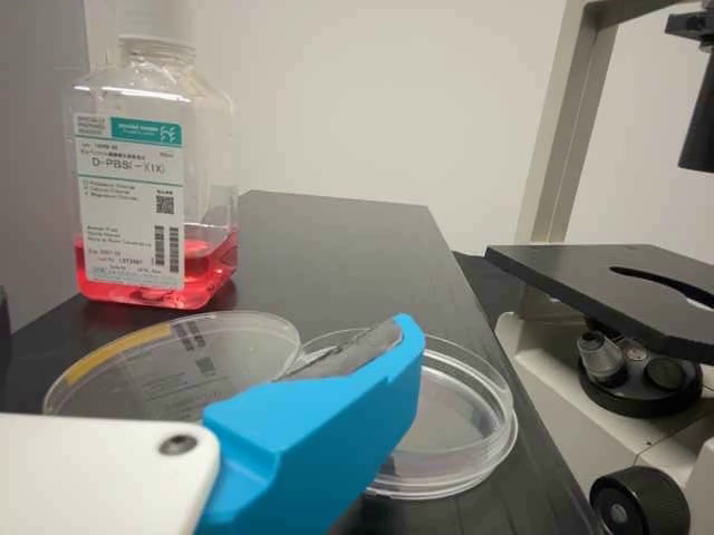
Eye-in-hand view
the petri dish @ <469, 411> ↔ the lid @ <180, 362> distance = 12 cm
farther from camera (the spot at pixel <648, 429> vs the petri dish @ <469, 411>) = the spot at pixel <648, 429>
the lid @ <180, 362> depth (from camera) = 21 cm
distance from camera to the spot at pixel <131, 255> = 27 cm
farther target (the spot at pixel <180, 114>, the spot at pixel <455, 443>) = the spot at pixel <180, 114>
